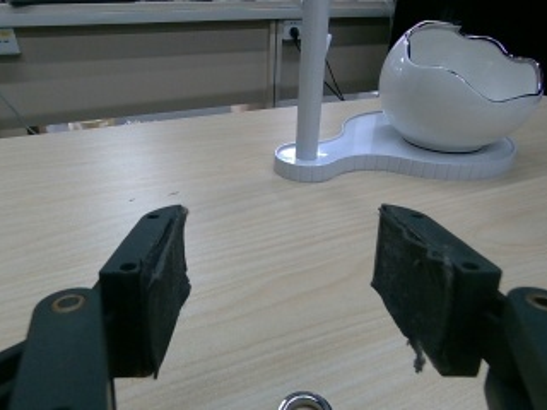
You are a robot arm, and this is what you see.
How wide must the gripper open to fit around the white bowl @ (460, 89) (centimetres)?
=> 12.9 centimetres.
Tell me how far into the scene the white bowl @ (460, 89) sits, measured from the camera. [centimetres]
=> 29.6 centimetres.
